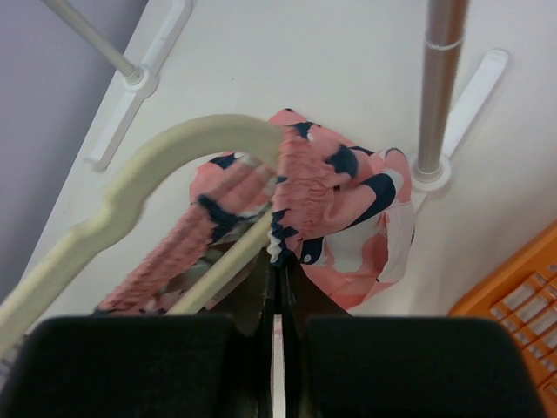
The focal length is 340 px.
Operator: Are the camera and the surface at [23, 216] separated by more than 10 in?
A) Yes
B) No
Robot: A
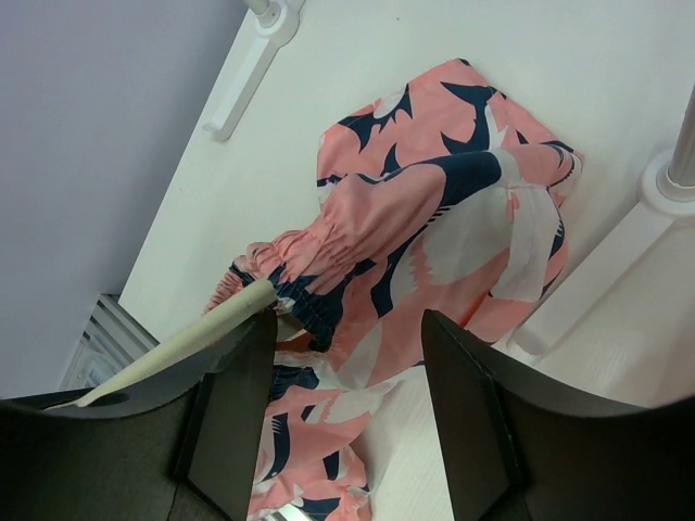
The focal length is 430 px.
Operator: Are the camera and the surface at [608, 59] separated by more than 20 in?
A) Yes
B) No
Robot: B
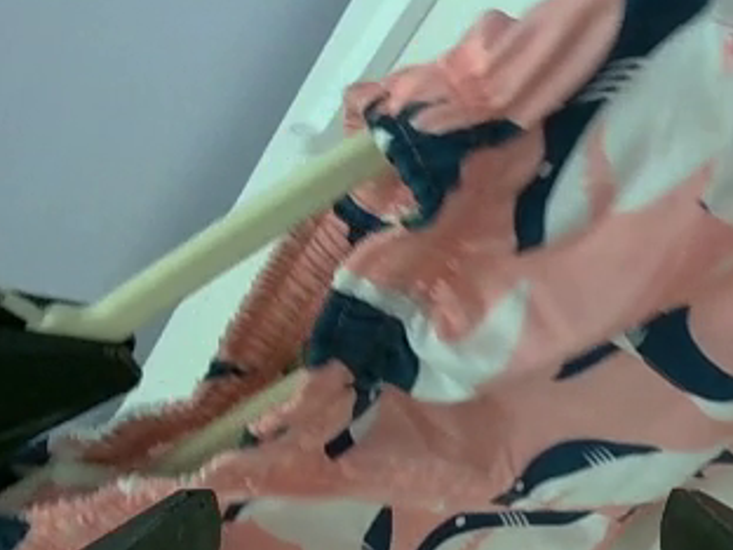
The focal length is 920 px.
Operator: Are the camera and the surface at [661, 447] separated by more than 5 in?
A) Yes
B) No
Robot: A
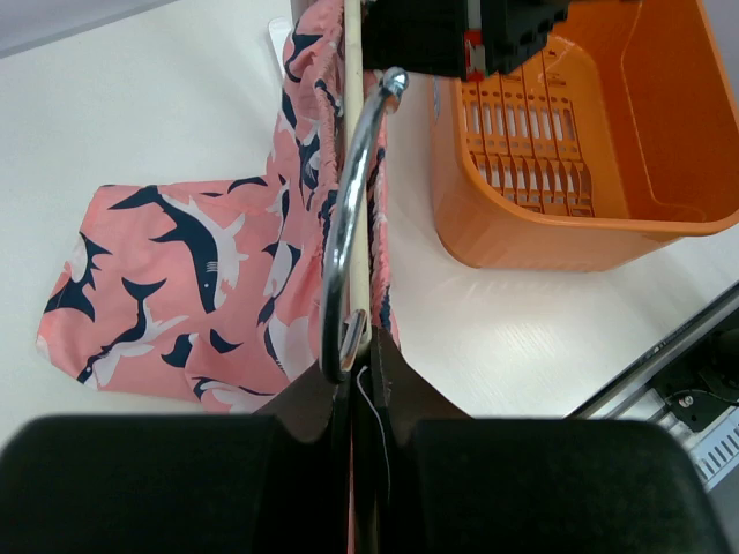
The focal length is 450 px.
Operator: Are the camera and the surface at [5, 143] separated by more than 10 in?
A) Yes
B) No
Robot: A
